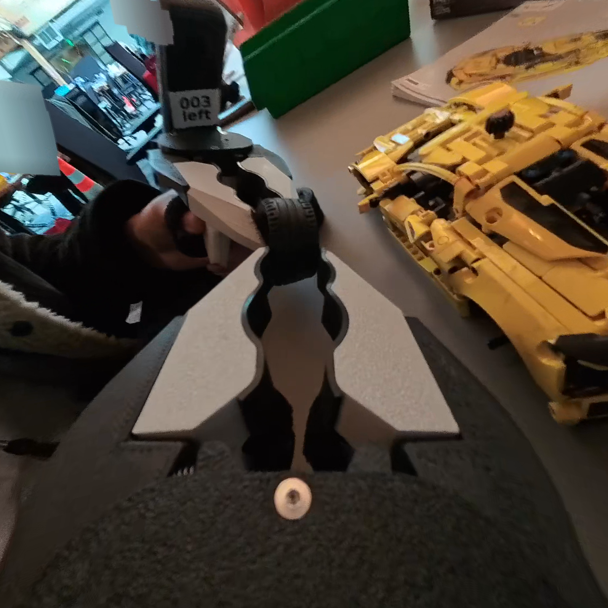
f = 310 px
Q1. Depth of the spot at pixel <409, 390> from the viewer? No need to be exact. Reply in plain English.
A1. That's 3 in.

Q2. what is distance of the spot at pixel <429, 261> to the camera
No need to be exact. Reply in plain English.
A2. It's about 8 in away.

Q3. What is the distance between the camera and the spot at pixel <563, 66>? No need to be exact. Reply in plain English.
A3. Approximately 10 in.

